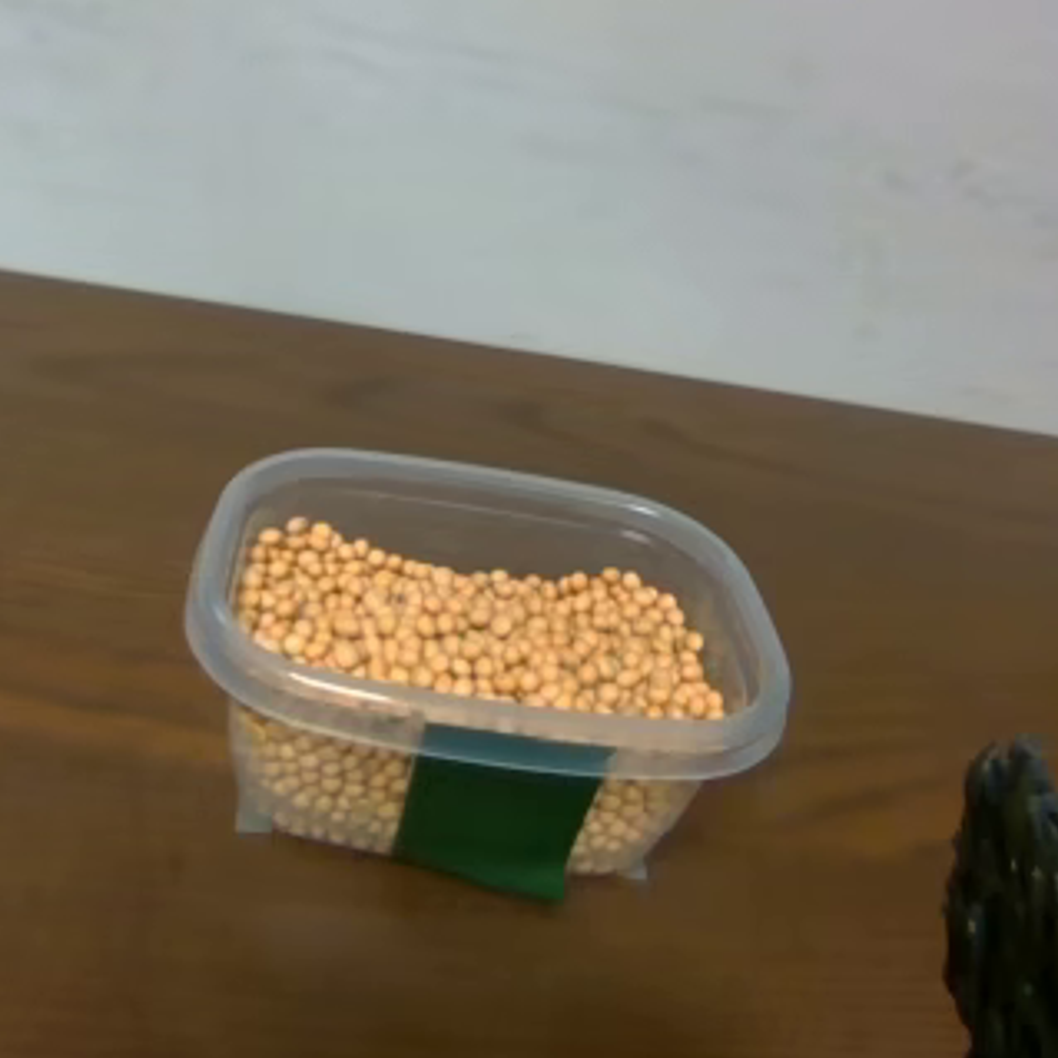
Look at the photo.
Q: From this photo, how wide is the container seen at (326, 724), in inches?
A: Roughly 5.9 in.
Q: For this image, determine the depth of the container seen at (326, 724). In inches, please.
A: Somewhere near 9.8 in.
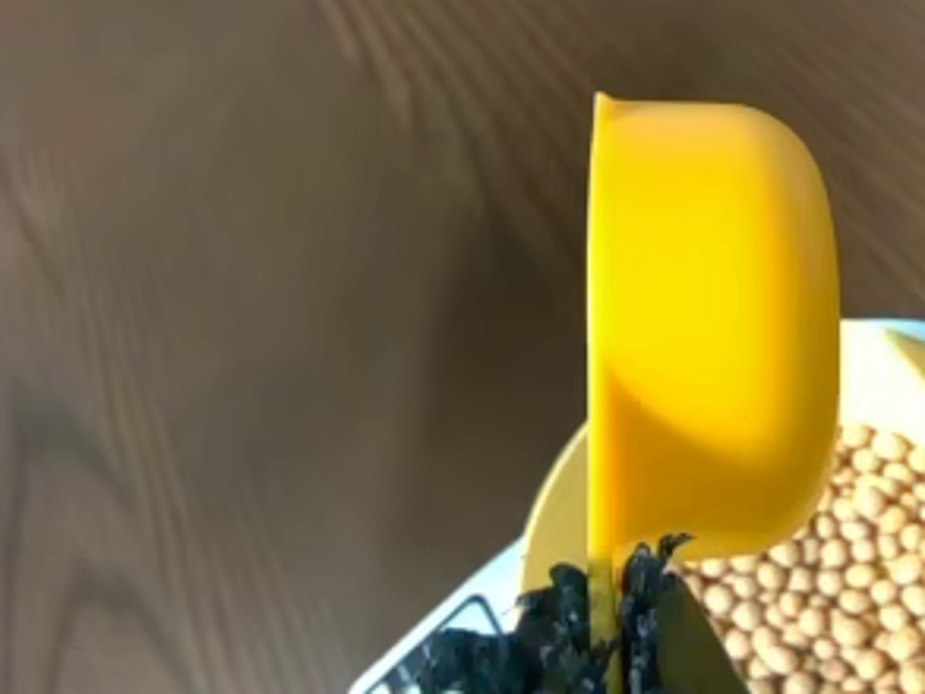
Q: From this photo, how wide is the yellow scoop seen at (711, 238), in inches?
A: Roughly 1.2 in.
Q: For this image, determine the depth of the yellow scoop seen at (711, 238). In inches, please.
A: Somewhere near 4.5 in.
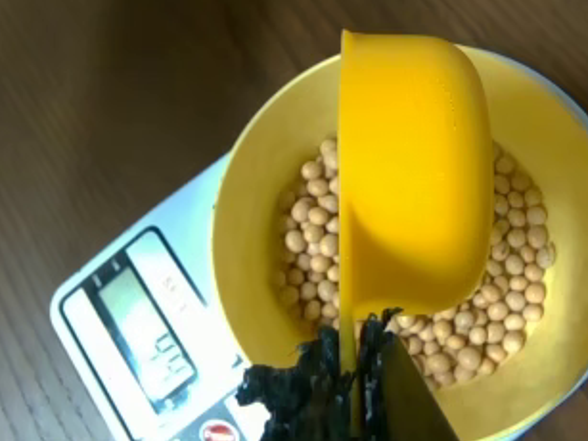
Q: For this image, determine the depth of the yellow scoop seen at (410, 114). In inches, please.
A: Somewhere near 4.6 in.
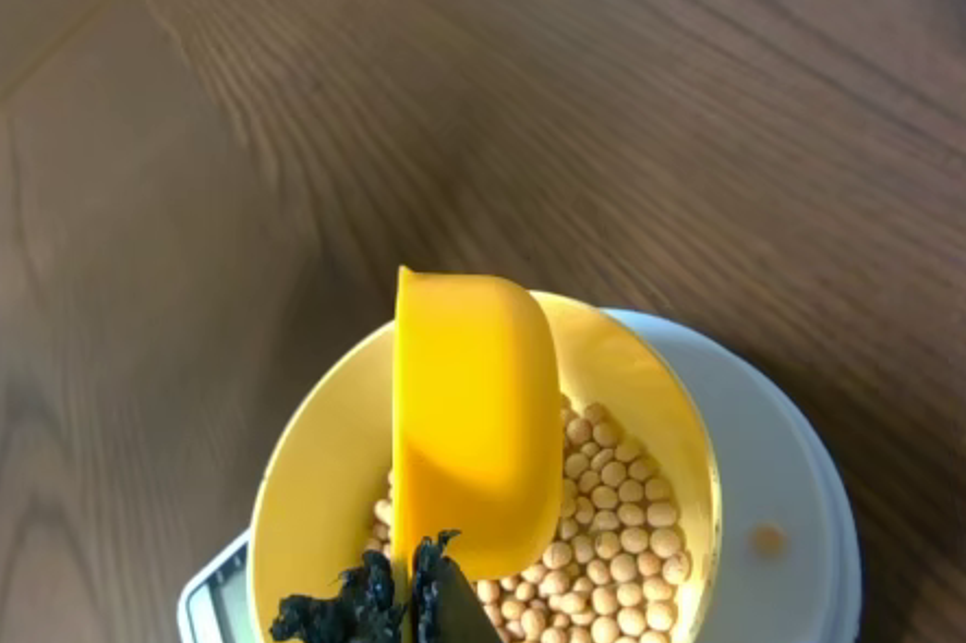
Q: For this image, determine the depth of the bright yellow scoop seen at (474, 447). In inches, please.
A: Somewhere near 5.0 in.
